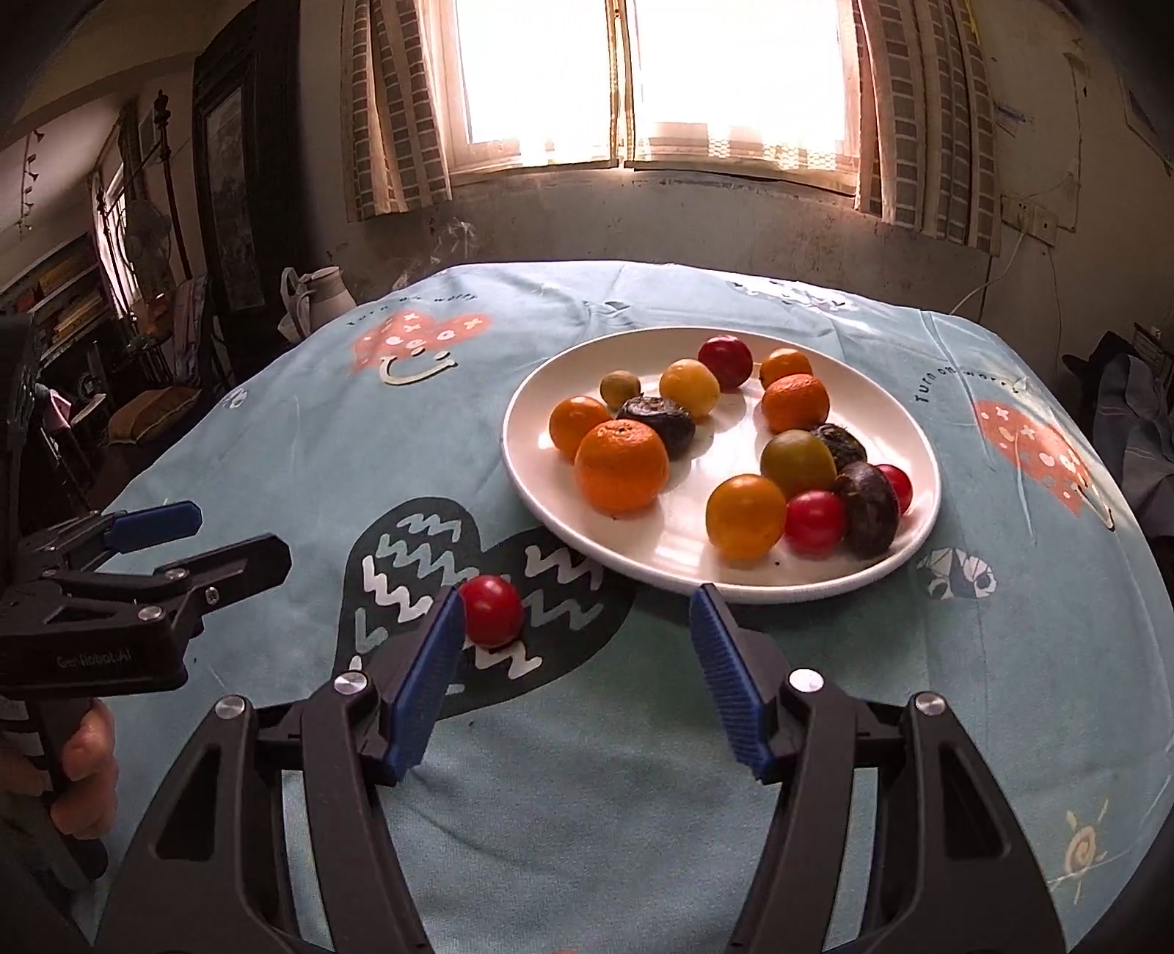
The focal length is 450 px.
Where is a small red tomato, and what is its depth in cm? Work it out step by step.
Position in the image: (495, 614)
Endpoints: (486, 575), (500, 647)
Size in the image = sqrt((500 - 486)^2 + (647 - 575)^2) = 73 px
Physical size: about 3.0 cm
Depth = focal length * physical size / size in the image = 450 * 3.0 / 73 = 18.5 cm
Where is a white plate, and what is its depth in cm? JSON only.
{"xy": [662, 548], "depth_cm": 20.5}
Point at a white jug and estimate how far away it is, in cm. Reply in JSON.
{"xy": [315, 299], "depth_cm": 85.3}
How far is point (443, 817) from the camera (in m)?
0.123
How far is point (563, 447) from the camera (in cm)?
24.8
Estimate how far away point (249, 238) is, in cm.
107.5
